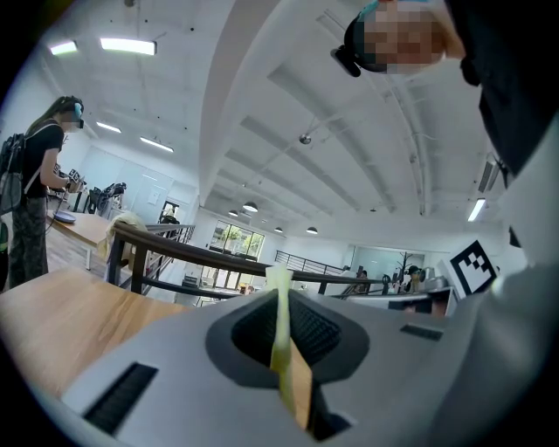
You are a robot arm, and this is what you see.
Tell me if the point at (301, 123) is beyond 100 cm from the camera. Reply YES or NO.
YES
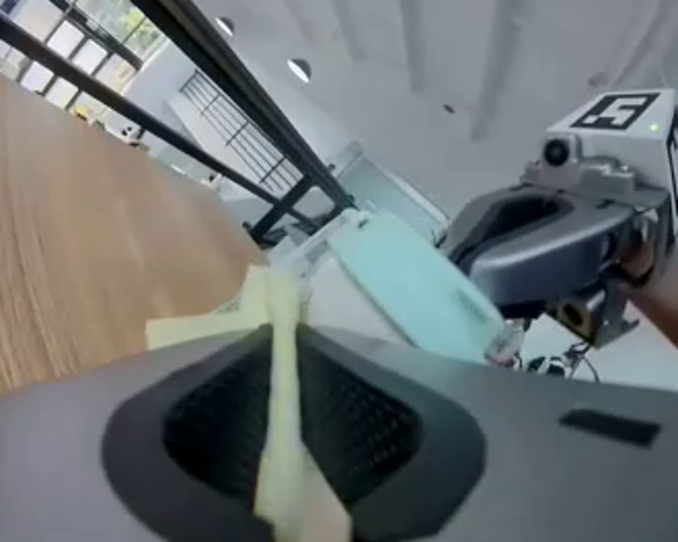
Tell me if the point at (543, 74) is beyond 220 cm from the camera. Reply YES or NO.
YES
